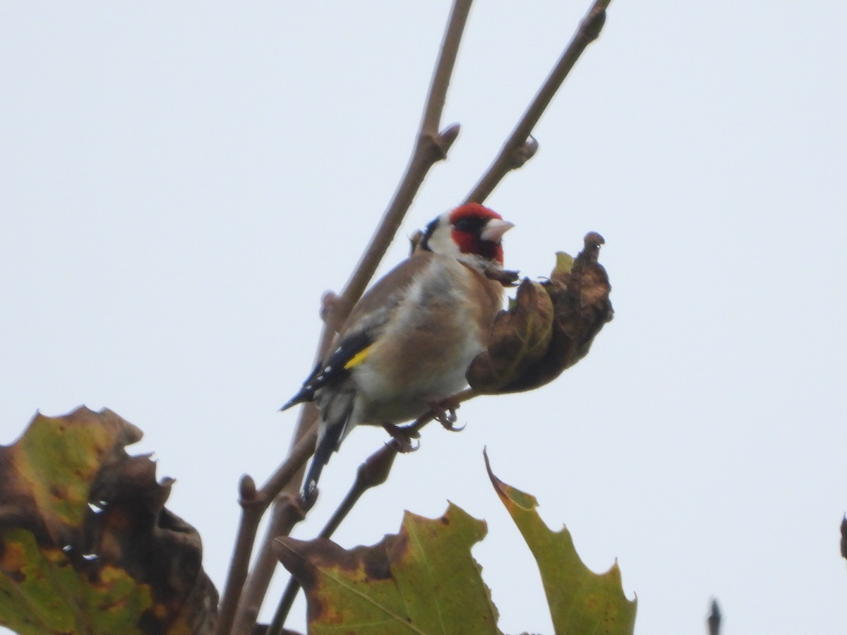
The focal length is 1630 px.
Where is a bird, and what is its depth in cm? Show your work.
Position in the image: (410, 334)
Endpoints: (303, 494), (501, 217)
Apparent span = sqrt((501 - 303)**2 + (494 - 217)**2) = 340 px
True span ~ 11.0 cm
Distance = focal length * true span / apparent span = 1630 * 11.0 / 340 = 52.7 cm
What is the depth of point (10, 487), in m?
0.323
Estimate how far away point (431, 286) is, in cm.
54.0
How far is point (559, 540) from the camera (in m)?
0.316
